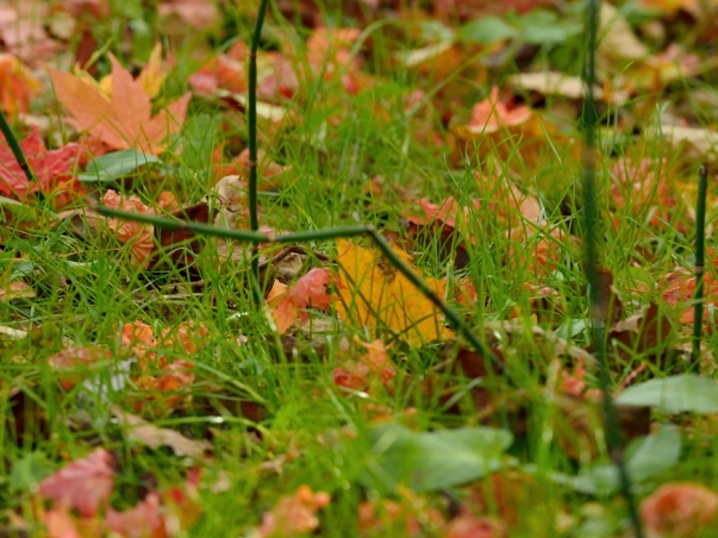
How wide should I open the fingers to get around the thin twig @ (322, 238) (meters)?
0.005 m
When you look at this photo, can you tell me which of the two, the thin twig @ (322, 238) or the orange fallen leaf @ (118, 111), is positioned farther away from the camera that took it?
the orange fallen leaf
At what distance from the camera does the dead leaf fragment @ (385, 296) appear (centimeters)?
84.1 cm
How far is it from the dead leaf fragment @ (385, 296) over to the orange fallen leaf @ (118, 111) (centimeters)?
20.3 cm
